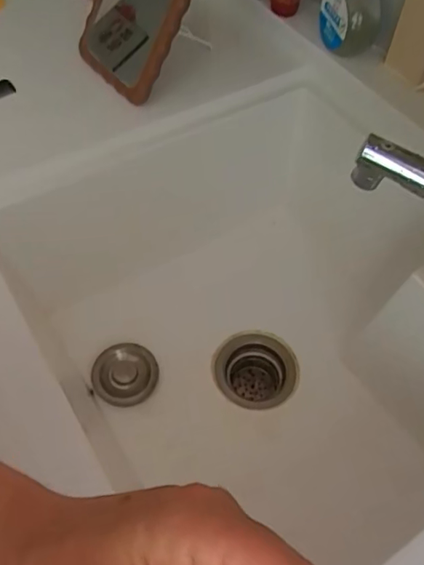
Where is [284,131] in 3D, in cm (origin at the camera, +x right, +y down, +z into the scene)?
(9.6, -20.0, 69.6)

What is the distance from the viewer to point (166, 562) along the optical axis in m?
0.182

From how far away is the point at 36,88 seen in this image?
0.784 m

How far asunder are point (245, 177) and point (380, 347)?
11.02 inches

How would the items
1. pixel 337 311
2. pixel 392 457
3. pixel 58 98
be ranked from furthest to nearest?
pixel 337 311 > pixel 58 98 > pixel 392 457

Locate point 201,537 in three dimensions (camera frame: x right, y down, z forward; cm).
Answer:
(-0.3, 8.5, 18.0)

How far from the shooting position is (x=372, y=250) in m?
0.771

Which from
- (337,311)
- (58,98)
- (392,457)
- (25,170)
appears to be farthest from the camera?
(337,311)

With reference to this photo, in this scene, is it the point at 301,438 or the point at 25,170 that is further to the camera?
the point at 301,438

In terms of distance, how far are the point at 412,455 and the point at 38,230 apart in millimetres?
539

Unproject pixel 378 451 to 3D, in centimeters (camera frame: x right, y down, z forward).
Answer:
(21.4, 21.6, 68.3)

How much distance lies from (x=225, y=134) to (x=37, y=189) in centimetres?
25.2

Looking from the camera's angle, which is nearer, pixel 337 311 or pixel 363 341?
pixel 363 341

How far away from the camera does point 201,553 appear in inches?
7.04

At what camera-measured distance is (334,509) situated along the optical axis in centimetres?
68.4

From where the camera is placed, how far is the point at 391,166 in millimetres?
470

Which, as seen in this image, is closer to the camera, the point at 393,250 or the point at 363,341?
the point at 363,341

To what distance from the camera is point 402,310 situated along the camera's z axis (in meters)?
0.581

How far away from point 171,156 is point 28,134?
0.577 ft

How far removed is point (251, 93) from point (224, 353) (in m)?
0.358

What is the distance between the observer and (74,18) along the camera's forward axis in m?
0.792

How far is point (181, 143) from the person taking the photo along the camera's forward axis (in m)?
0.675

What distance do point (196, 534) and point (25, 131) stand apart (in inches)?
22.94
